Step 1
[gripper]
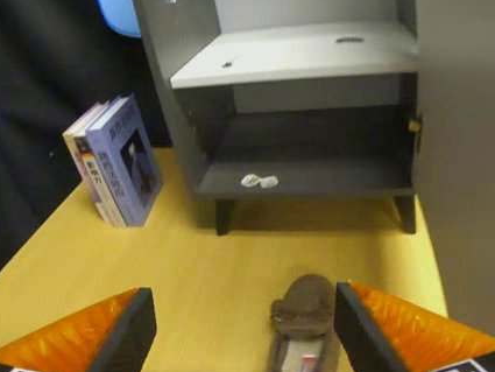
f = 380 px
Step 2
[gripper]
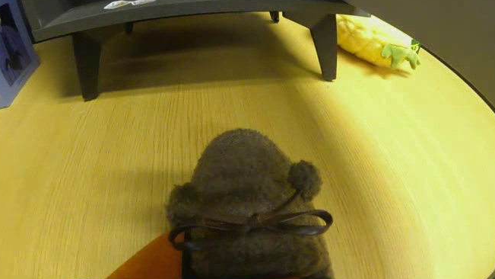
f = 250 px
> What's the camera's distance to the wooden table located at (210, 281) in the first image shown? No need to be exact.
roughly 60 centimeters
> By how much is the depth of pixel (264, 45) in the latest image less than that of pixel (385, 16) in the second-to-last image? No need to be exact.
19 centimeters
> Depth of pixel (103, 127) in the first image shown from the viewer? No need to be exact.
roughly 62 centimeters
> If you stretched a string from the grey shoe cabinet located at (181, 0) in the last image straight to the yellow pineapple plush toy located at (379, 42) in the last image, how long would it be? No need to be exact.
roughly 30 centimeters
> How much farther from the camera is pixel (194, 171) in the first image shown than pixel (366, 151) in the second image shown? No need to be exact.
35 centimeters
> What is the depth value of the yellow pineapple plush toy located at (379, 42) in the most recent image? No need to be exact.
roughly 32 centimeters
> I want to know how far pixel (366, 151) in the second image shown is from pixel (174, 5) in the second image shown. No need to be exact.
roughly 26 centimeters
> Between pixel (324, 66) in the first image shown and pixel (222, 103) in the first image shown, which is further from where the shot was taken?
pixel (222, 103) in the first image shown
